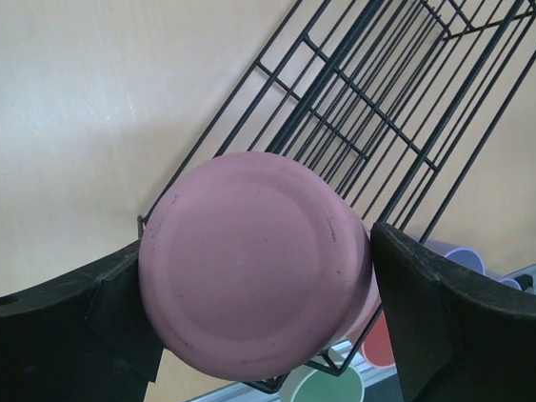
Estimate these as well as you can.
the large pink cup seen at (255, 263) grip opening: 0.066m.
front-most of the rack seen at (401, 54), the large pink cup seen at (255, 263): The large pink cup.
